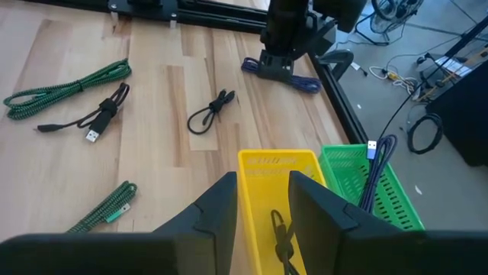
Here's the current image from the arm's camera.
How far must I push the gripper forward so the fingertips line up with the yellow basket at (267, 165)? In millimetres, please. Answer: 212
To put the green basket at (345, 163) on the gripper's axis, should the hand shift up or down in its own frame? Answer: down
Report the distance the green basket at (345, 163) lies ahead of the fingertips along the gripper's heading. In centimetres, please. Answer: 27.0
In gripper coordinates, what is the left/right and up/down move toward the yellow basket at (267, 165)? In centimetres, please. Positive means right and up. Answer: +2.4, -9.9
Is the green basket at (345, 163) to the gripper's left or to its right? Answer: right
